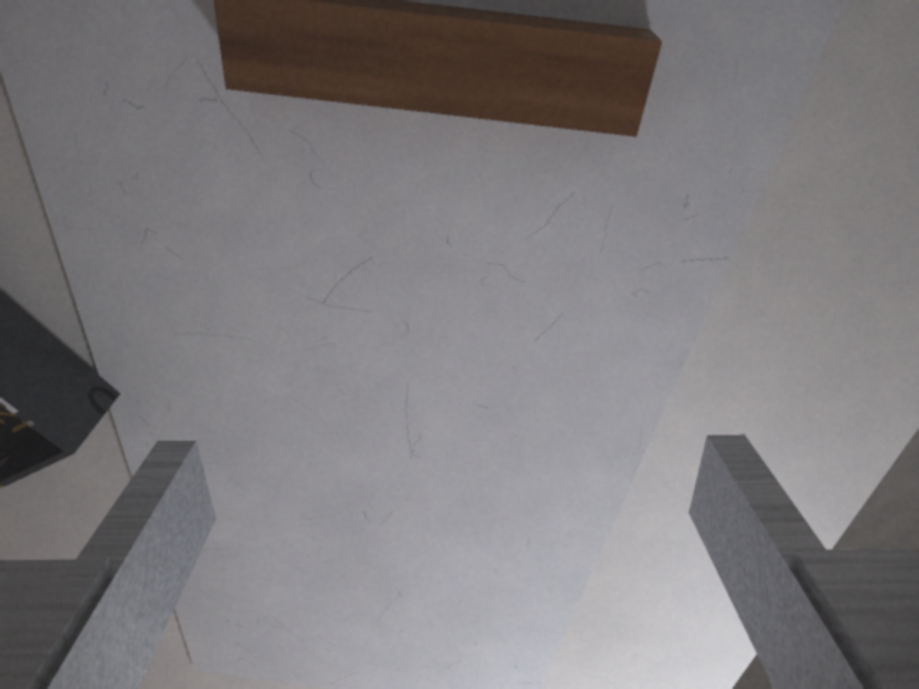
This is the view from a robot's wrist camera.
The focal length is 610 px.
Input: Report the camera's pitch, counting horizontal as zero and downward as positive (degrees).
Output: ~53°
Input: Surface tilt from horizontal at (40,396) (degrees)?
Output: ~90°
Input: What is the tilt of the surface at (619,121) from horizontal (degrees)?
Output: ~0°
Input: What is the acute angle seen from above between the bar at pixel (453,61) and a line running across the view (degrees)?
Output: ~5°
